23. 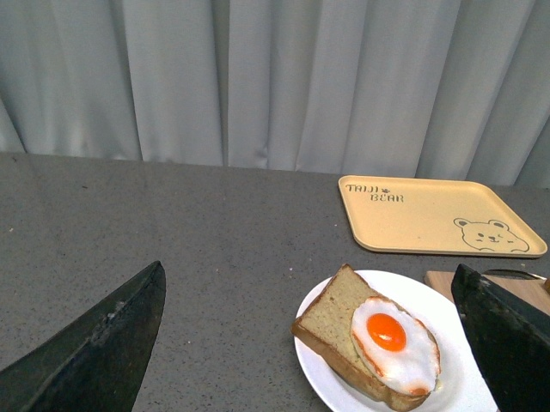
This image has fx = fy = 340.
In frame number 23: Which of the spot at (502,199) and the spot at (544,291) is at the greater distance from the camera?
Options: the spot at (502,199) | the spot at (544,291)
the spot at (502,199)
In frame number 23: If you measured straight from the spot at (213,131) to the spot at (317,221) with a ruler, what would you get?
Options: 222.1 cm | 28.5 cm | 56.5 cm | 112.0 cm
28.5 cm
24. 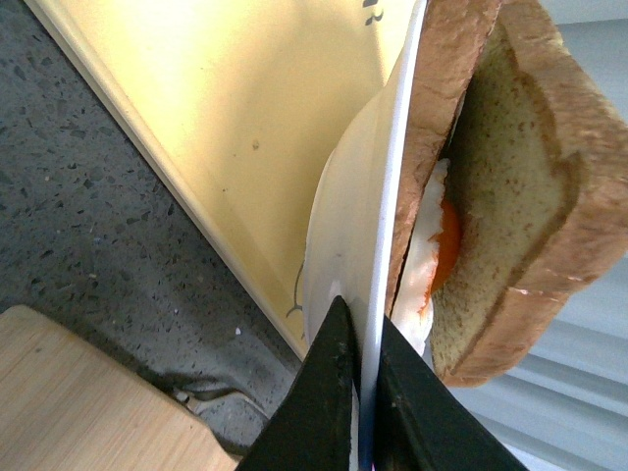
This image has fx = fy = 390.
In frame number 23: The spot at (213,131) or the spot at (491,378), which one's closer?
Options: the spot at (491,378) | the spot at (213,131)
the spot at (491,378)
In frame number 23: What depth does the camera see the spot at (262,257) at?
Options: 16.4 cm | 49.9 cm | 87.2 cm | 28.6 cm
49.9 cm
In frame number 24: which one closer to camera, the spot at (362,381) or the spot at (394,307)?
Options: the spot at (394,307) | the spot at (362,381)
the spot at (362,381)
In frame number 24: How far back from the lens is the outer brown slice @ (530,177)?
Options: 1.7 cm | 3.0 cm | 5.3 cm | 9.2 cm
9.2 cm
